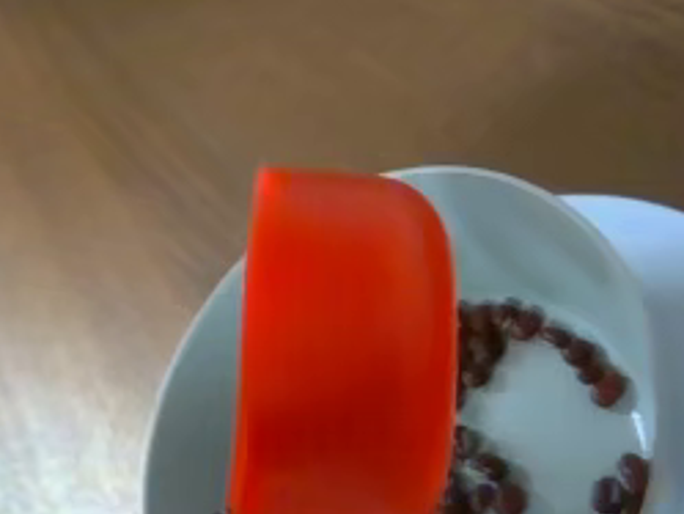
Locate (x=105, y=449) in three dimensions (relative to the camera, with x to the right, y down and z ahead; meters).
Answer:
(-0.095, 0.077, 0.350)

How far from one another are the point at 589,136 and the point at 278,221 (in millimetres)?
196

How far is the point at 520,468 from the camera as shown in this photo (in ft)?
0.678

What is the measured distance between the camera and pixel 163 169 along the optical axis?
41.3 centimetres

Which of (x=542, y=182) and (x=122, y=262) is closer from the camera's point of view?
(x=542, y=182)

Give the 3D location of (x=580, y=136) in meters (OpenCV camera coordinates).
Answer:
(0.074, -0.038, 0.291)

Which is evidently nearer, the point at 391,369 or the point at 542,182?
the point at 391,369

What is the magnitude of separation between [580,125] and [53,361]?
0.815 feet

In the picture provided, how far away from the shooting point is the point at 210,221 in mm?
377

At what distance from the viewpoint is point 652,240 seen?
8.52 inches

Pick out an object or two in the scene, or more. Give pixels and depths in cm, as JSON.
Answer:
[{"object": "beans", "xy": [506, 498], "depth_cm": 20.5}, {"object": "scoop", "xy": [347, 350], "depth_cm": 10.9}]

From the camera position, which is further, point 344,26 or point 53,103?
point 53,103

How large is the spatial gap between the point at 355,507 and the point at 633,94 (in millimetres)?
214

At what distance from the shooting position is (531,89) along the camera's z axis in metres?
0.310

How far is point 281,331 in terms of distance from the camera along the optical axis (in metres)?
0.108

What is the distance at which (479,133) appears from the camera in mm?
315

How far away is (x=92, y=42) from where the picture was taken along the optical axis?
51.7cm

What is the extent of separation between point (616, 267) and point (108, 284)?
27.8cm
